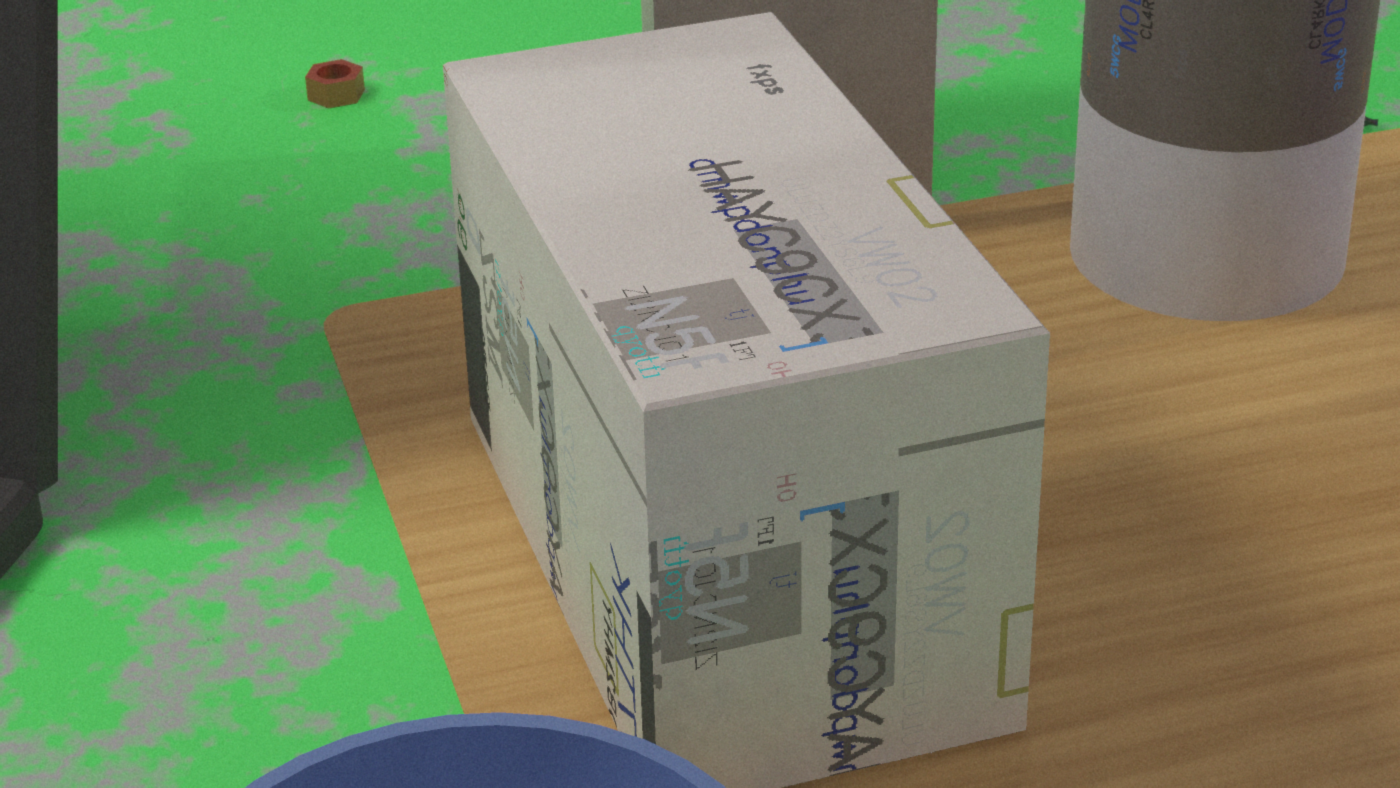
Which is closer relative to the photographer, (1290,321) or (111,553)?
(111,553)

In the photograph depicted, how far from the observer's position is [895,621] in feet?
1.371

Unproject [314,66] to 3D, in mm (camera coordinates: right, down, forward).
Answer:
(-96, -82, 653)

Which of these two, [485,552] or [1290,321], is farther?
[1290,321]

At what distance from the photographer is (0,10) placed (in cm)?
46.8

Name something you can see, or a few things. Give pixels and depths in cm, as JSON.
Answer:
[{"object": "box", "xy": [748, 401], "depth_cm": 38.6}]

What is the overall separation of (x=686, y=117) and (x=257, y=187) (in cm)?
18.3

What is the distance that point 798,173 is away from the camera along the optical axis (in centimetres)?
44.2

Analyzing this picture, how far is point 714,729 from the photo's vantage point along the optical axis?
0.417 m

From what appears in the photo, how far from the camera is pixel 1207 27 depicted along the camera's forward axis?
518 mm

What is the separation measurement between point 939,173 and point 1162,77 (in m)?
0.093

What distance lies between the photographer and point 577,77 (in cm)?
47.5

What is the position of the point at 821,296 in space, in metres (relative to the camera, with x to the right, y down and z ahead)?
(0.019, -0.015, 0.407)

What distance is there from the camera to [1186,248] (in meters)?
0.545

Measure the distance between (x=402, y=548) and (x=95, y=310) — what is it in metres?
0.118

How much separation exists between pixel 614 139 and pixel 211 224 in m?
0.174

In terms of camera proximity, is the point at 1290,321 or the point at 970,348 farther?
the point at 1290,321

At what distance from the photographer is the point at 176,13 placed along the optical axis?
699mm
